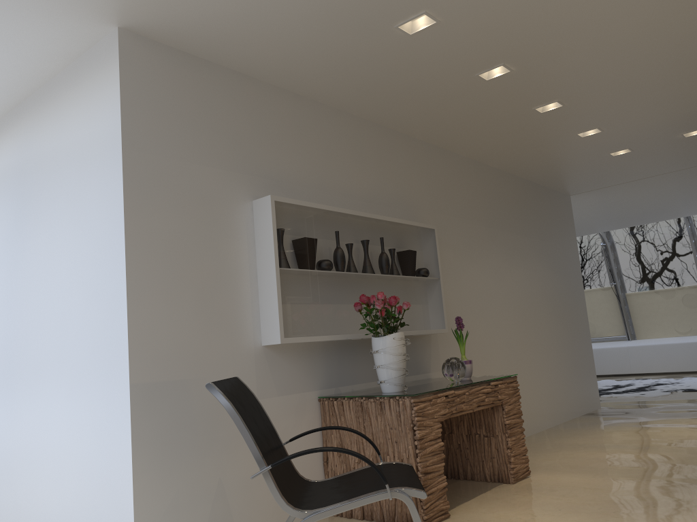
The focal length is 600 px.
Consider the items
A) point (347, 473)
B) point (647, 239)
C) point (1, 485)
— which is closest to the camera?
point (347, 473)

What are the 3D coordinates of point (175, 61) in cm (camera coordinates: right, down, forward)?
(-102, -118, 357)

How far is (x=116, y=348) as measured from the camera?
3126mm

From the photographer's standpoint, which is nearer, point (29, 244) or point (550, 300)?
point (29, 244)

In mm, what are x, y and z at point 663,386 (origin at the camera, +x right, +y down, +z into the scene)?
(5182, 2063, 9914)

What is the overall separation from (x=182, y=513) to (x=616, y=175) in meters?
6.49

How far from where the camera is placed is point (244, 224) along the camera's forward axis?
3776 mm

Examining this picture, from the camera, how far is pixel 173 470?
3.13 m

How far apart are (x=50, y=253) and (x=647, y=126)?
5.24 metres

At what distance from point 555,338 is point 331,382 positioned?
400 cm

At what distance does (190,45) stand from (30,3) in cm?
86

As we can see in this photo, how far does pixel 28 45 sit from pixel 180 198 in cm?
121

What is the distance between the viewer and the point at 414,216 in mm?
5286

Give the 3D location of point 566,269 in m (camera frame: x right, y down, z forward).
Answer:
(2.84, 0.11, 7.85)

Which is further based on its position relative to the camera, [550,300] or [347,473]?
[550,300]

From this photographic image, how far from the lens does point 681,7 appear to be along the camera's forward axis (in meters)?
3.63

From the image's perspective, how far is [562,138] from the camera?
590 centimetres

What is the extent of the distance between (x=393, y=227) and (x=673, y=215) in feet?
26.3

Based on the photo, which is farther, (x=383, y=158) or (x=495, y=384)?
(x=383, y=158)

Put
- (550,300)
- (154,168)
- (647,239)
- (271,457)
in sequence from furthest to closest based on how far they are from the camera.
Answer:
(647,239) → (550,300) → (154,168) → (271,457)

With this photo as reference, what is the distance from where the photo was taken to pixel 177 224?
3398 millimetres

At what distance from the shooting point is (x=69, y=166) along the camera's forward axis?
360 centimetres

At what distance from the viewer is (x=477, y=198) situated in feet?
20.5
